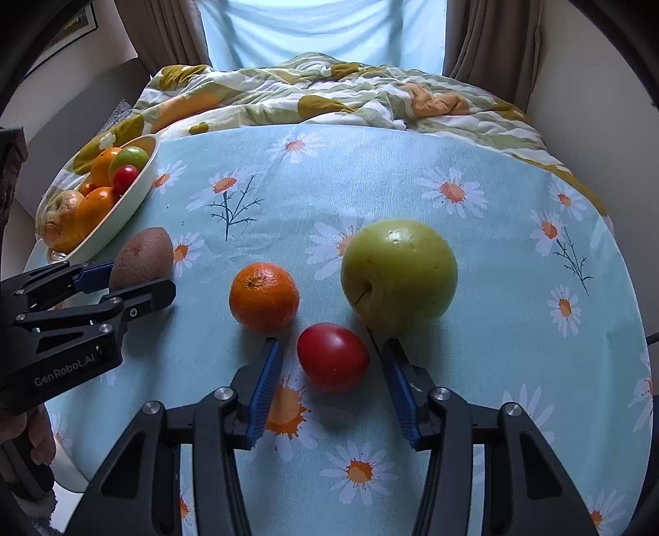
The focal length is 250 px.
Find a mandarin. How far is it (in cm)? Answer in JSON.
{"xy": [264, 297], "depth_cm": 11.2}
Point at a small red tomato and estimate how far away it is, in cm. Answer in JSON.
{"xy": [333, 357], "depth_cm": 10.2}
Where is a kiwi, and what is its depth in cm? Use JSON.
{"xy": [142, 254], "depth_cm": 12.7}
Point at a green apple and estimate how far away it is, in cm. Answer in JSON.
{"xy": [400, 272], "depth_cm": 9.3}
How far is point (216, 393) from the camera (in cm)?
7.3
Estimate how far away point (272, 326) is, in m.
0.117
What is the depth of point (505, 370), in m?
0.111
